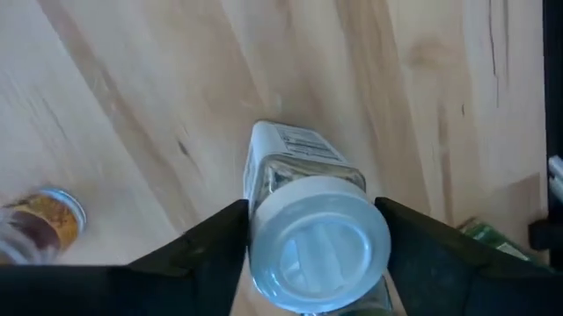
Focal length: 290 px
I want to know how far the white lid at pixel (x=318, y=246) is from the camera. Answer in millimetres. 87 mm
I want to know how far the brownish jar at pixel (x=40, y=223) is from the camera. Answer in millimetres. 164 mm
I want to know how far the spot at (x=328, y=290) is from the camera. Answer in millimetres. 89 mm
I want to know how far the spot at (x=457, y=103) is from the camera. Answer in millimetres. 203 mm
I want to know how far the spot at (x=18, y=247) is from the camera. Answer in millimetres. 146 mm
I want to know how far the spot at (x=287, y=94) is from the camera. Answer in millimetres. 183 mm
